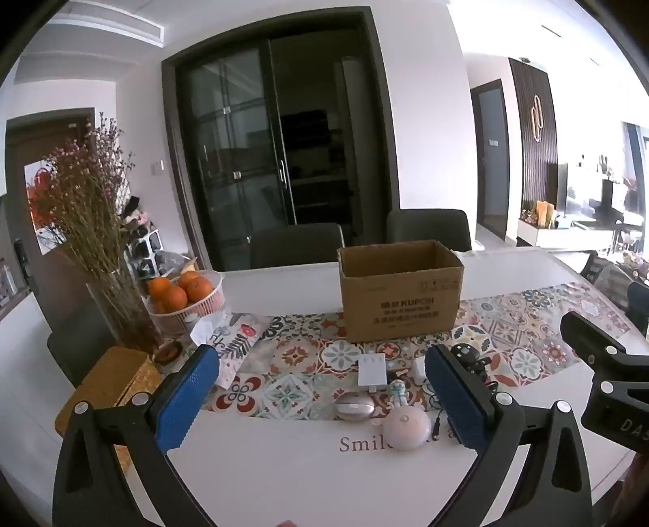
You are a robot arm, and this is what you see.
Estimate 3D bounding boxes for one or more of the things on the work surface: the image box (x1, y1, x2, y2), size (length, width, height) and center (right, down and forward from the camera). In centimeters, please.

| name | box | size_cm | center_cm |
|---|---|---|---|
| pink round object | [383, 406, 432, 450] | [6.6, 6.3, 3.5] | [11.6, 23.2, 28.0] |
| silver computer mouse | [334, 392, 375, 421] | [5.8, 3.6, 3.0] | [4.7, 22.1, 33.1] |

